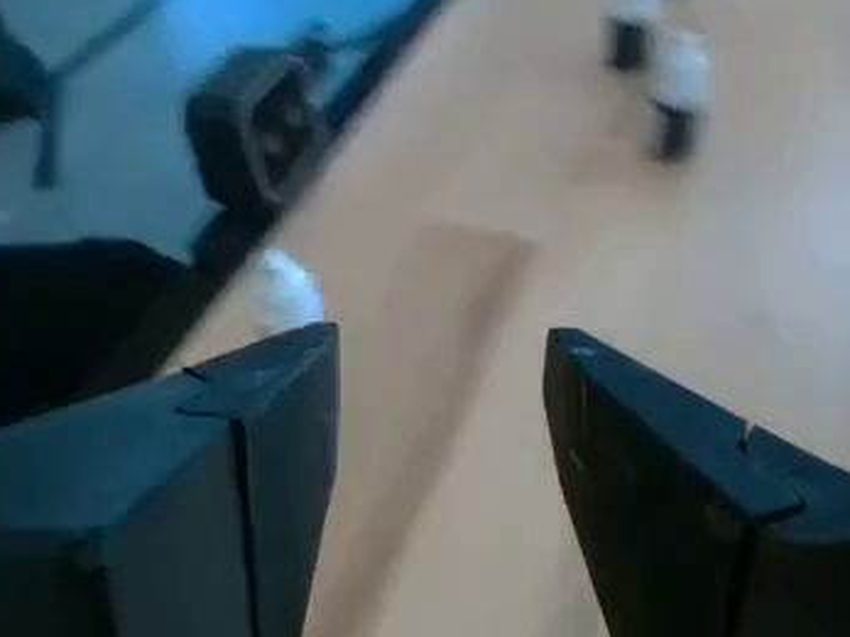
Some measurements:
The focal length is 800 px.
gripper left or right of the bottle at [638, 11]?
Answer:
left
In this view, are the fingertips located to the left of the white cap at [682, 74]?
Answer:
yep
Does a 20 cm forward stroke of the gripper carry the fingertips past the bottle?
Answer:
nope
